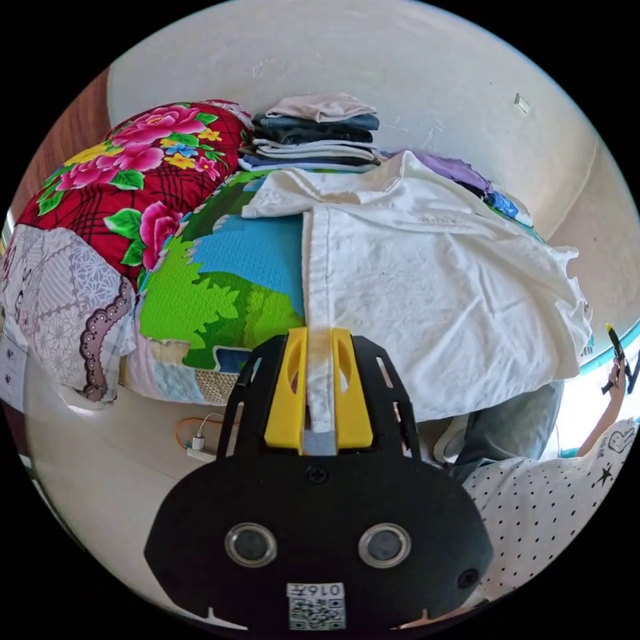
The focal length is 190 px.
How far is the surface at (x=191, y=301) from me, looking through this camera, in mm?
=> Maybe 245 mm.
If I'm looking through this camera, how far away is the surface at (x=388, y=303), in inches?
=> 10.6 in, roughly.
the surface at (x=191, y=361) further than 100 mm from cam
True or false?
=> True
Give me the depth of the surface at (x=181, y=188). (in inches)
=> Its depth is about 10.5 in.
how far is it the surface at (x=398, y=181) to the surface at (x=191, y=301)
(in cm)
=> Close to 61.0 cm.
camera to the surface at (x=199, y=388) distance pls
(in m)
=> Somewhere near 0.240 m.
